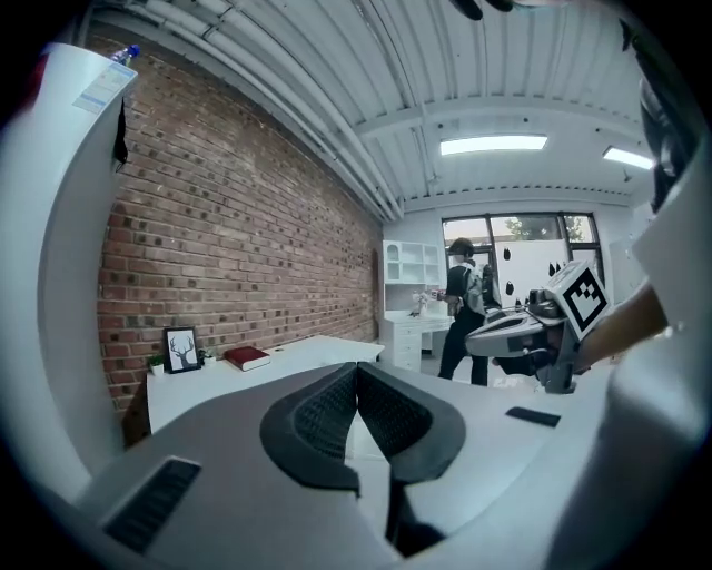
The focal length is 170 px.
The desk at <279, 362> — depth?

0.81 m

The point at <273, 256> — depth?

1.07 m

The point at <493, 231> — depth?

2.56 m

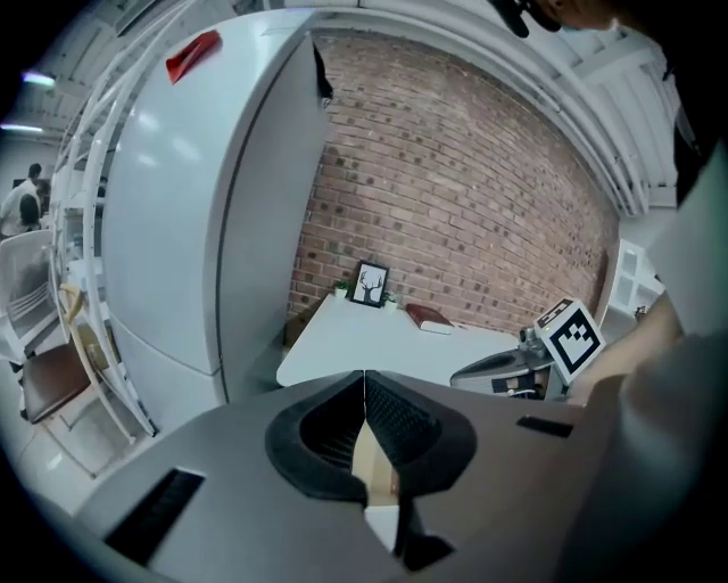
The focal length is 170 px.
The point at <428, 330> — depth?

0.69 m

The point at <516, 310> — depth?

0.93 m

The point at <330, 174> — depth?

0.72 m

